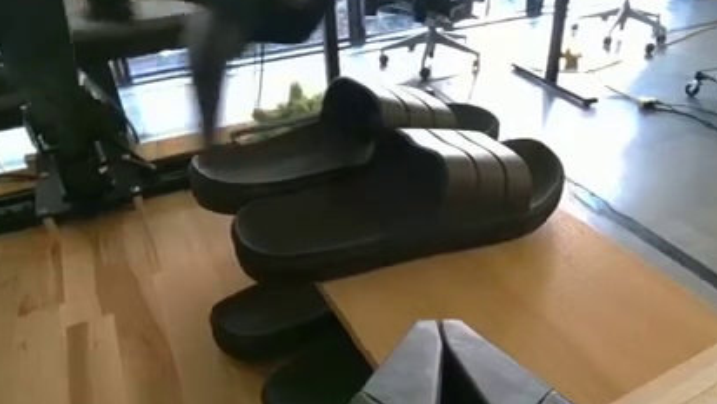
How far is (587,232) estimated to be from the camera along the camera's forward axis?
0.397 metres

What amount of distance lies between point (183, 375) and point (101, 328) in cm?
11.8

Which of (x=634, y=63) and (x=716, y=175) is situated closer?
(x=716, y=175)

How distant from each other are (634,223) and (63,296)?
6.793 ft

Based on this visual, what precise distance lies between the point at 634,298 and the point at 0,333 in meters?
0.564

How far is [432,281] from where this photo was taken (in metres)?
0.359

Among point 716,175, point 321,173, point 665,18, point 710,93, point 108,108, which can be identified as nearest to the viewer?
point 321,173

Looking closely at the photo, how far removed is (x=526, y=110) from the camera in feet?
10.134

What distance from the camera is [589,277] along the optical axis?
35.4 cm

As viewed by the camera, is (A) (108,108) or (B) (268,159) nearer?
(B) (268,159)

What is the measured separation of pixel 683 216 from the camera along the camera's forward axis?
2.154 meters

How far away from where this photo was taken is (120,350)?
52.0 centimetres

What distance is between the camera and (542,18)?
4423 millimetres

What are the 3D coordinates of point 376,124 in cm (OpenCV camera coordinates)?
(1.5, -5.8, 43.8)

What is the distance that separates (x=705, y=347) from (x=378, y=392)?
0.299 m

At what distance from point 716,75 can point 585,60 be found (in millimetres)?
812

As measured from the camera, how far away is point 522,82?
3431 millimetres

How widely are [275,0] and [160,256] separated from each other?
1.454 feet

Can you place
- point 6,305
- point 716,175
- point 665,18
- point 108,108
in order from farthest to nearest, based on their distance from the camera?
point 665,18, point 716,175, point 108,108, point 6,305

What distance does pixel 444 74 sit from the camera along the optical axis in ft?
11.627

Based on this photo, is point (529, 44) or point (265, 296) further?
point (529, 44)

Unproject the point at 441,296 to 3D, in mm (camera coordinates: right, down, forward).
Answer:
(52, 59, 345)

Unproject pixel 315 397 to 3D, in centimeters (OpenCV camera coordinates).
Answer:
(-3.2, 14.9, 42.0)
